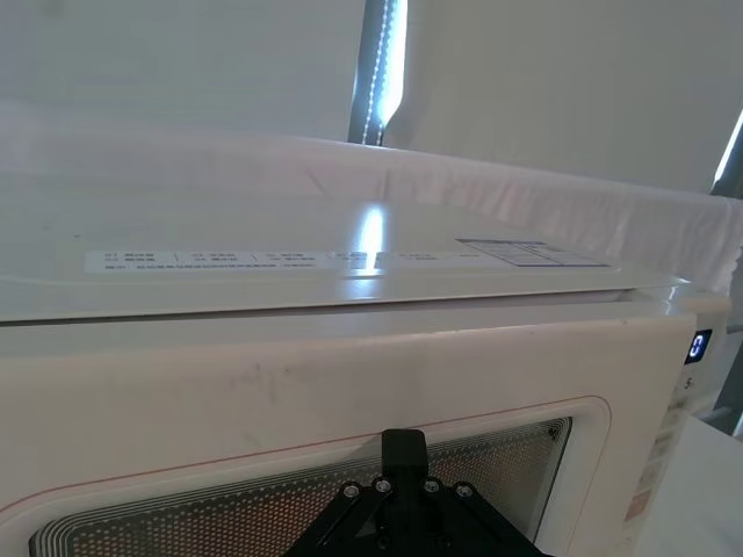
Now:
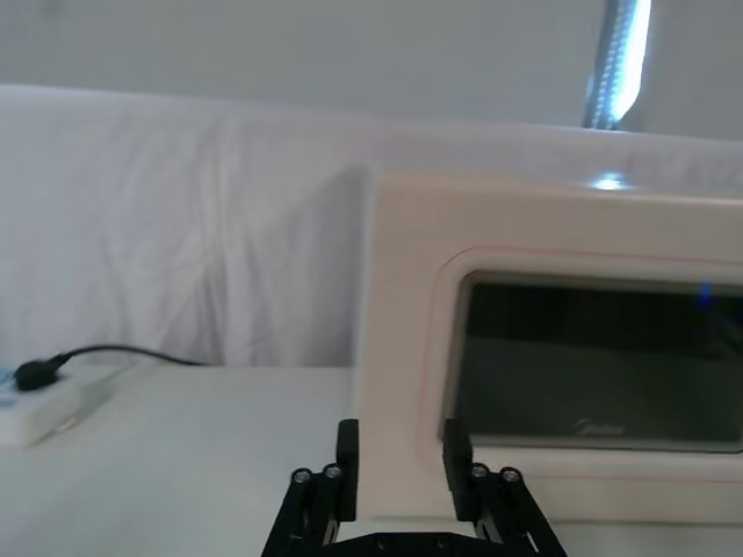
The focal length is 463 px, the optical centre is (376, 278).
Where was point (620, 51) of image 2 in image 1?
[386, 53]
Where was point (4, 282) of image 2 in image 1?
out of view
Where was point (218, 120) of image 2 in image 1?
out of view
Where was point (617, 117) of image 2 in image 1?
[384, 122]
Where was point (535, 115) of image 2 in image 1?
[298, 114]
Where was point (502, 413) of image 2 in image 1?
out of view
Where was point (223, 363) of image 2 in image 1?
out of view
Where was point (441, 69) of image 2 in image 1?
[174, 46]
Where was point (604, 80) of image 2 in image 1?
[372, 82]
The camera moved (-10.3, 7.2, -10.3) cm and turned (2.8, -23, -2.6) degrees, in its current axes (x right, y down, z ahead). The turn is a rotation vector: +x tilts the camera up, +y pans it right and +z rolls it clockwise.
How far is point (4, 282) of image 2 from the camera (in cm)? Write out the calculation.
In image 1: out of view, so can't triangulate
Depth ≈ 55.8 cm
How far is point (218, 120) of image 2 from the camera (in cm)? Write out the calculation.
In image 1: out of view, so can't triangulate
Depth ≈ 53.4 cm
